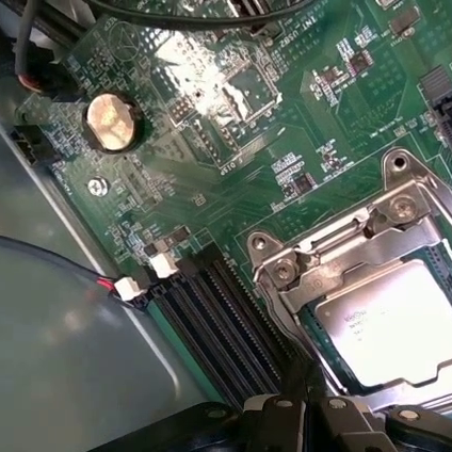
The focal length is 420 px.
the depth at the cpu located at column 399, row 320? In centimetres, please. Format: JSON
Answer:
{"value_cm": 14}
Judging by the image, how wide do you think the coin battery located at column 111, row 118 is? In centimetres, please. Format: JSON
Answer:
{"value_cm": 2}
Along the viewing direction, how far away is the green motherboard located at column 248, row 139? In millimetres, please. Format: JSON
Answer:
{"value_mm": 146}
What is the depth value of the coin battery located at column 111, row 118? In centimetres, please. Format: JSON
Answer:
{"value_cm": 15}
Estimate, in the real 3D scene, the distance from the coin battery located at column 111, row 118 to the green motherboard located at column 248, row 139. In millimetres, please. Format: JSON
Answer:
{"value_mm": 52}
